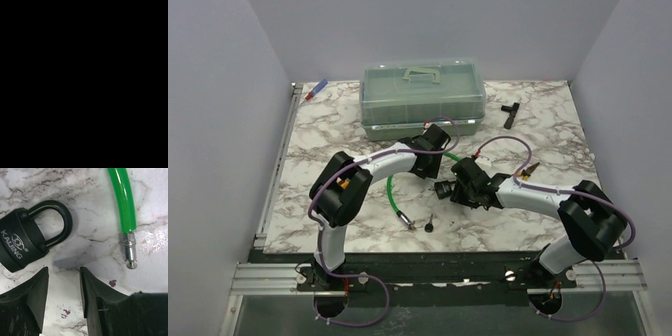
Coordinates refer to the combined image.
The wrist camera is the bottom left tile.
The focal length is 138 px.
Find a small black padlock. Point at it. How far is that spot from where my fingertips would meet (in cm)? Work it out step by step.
Where the fingertips would meet: pixel (64, 271), depth ≈ 14.9 cm
Small black padlock: pixel (17, 248), depth ≈ 13.2 cm
Forward = object depth - fingertip depth = 13.2 - 14.9 = -1.7 cm
Right of the fingertips ≈ -4.5 cm
Down from the fingertips ≈ -2.4 cm
Distance = √(forward² + right² + down²) = √((-1.7)² + (-4.5)² + (-2.4)²) = 5.4 cm
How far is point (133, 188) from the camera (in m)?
0.108
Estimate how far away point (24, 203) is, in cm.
14.2
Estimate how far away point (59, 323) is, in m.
0.201
